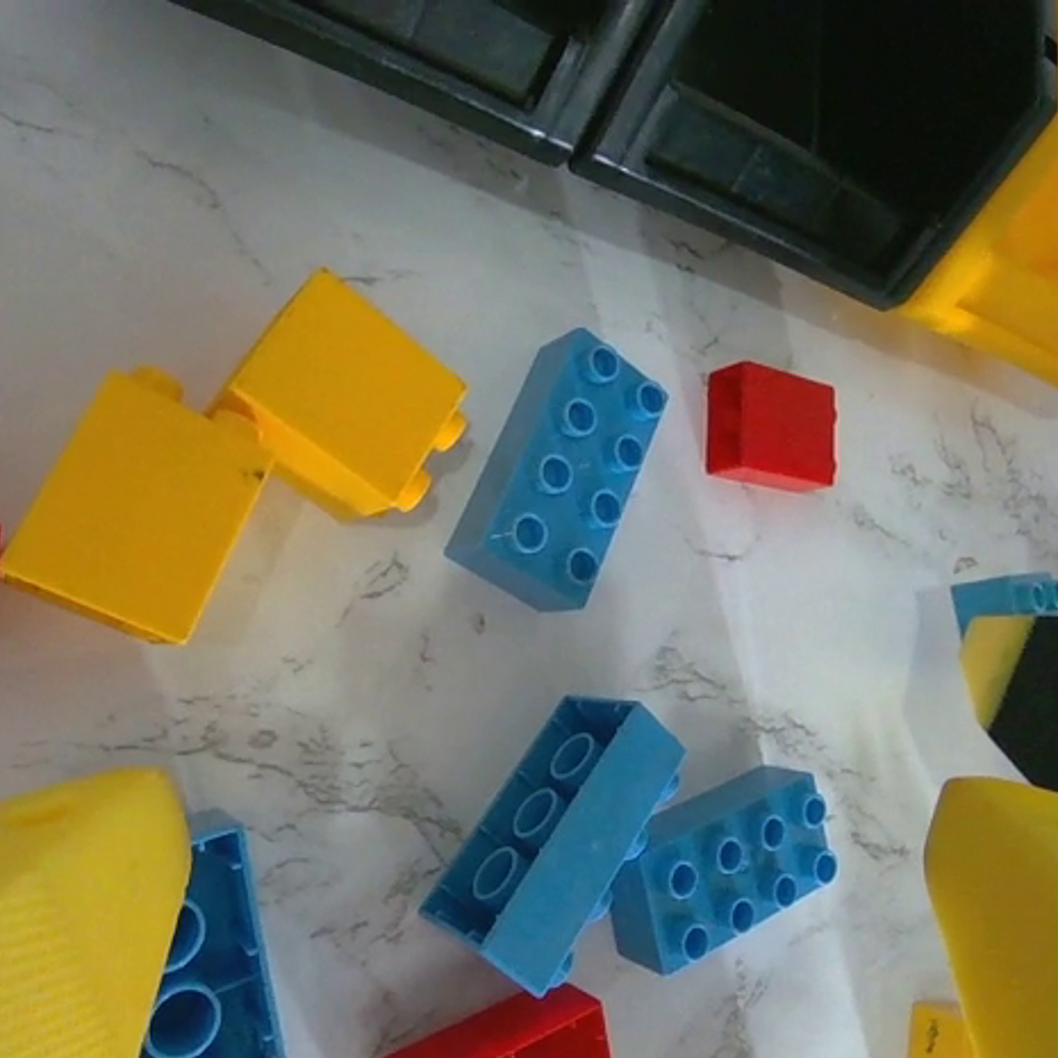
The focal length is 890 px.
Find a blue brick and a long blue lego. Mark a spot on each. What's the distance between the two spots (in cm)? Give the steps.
Blue brick: at (547, 506), depth ~ 21.0 cm
Long blue lego: at (533, 874), depth ~ 18.5 cm
Gap across the image ~ 7.8 cm
Depth gap = 21.0 - 18.5 = 2.5 cm
Straight-line distance = sqrt(gap across the image**2 + depth gap**2) = sqrt(7.8**2 + 2.5**2) = 8.2 cm
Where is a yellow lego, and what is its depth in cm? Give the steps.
Location: (351, 403)
Edge pixels: (264, 337), (429, 475)
Size in the image = sqrt((429 - 264)**2 + (475 - 337)**2) = 215 px
Physical size ~ 4.2 cm
Distance from the camera = focal length * physical size / size in the image = 890 * 4.2 / 215 = 17.4 cm
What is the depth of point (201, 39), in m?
0.196
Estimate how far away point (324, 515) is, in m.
0.201
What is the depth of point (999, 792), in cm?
8.4
